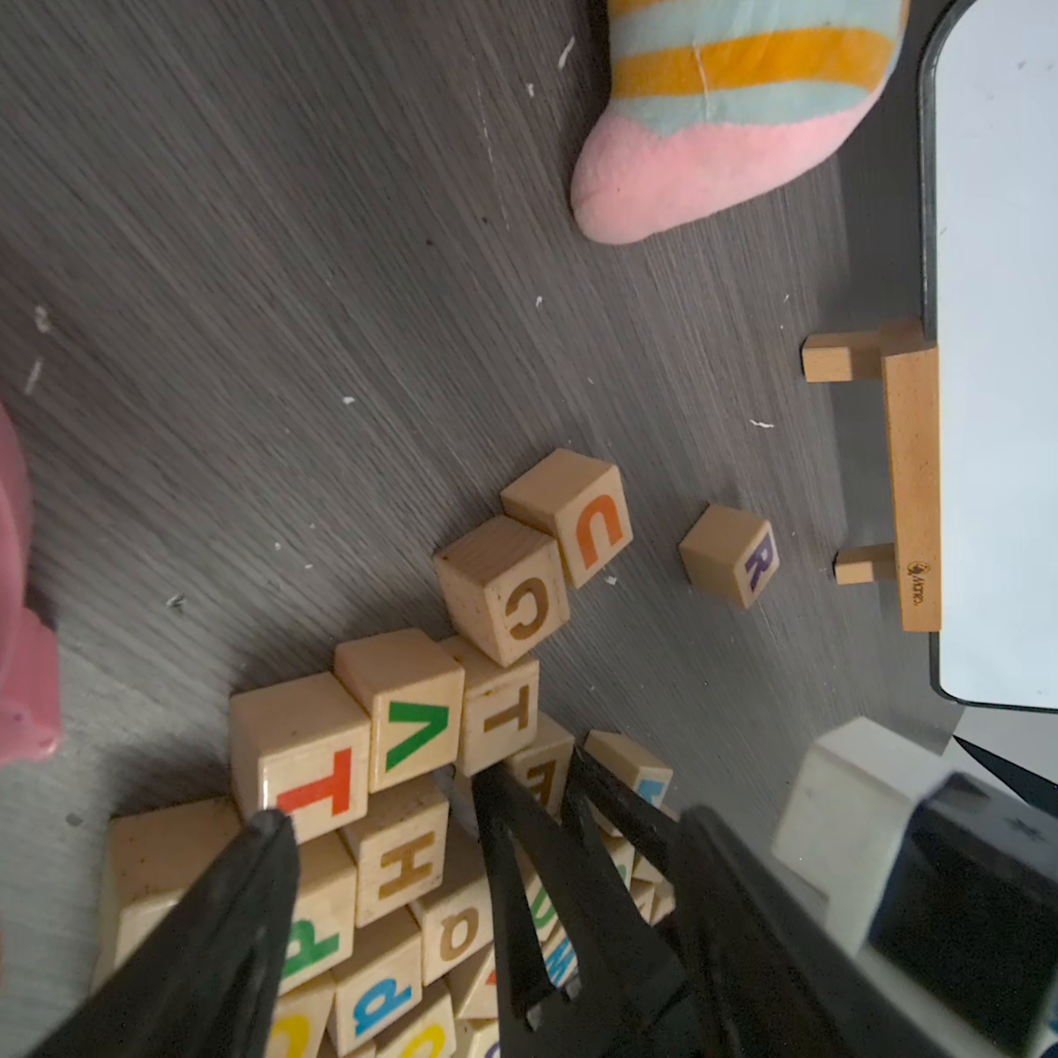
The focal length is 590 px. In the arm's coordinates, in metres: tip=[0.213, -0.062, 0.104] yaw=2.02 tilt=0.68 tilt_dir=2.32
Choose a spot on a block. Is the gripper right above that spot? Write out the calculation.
Block: at (501, 567)
Spot straight below the gripper: (272, 629)
Offset right in the picture ≈ 0.060 m
Offset up in the picture ≈ 0.011 m
Picture right, in the arm's axes = (cos(yaw), sin(yaw)) = (cos(2.02), sin(2.02)) = (-0.434, 0.901)
Picture up, in the arm's axes = (-sin(yaw), cos(yaw)) = (-0.901, -0.434)
Move = offset right * picture right + offset up * picture up = 0.060 * (-0.434, 0.901) + 0.011 * (-0.901, -0.434) = (-0.036, 0.049) m
Goal = tip + move = (0.213, -0.062) + (-0.036, 0.049) = (0.177, -0.013) m
Distance to move = sqrt((-0.036)^2 + 0.049^2) = 0.061 m
Lined up (within 0.02 m)? 0.061 >= 0.02, so no
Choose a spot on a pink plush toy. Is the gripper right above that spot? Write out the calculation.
Pink plush toy: at (742, 82)
Spot straight below the gripper: (272, 629)
Offset right in the picture ≈ 0.102 m
Offset up in the picture ≈ 0.126 m
Picture right, in the arm's axes = (cos(yaw), sin(yaw)) = (cos(2.02), sin(2.02)) = (-0.434, 0.901)
Picture up, in the arm's axes = (-sin(yaw), cos(yaw)) = (-0.901, -0.434)
Move = offset right * picture right + offset up * picture up = 0.102 * (-0.434, 0.901) + 0.126 * (-0.901, -0.434) = (-0.158, 0.037) m
Goal = tip + move = (0.213, -0.062) + (-0.158, 0.037) = (0.055, -0.025) m
Distance to move = sqrt((-0.158)^2 + 0.037^2) = 0.162 m
Lined up (within 0.02 m)? 0.162 >= 0.02, so no
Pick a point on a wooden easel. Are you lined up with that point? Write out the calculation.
Wooden easel: at (890, 354)
Spot straight below the gripper: (272, 629)
Offset right in the picture ≈ 0.257 m
Offset up in the picture ≈ 0.064 m
Picture right, in the arm's axes = (cos(yaw), sin(yaw)) = (cos(2.02), sin(2.02)) = (-0.434, 0.901)
Picture up, in the arm's axes = (-sin(yaw), cos(yaw)) = (-0.901, -0.434)
Move = offset right * picture right + offset up * picture up = 0.257 * (-0.434, 0.901) + 0.064 * (-0.901, -0.434) = (-0.169, 0.204) m
Goal = tip + move = (0.213, -0.062) + (-0.169, 0.204) = (0.044, 0.142) m
Distance to move = sqrt((-0.169)^2 + 0.204^2) = 0.265 m
Lined up (within 0.02 m)? 0.265 >= 0.02, so no
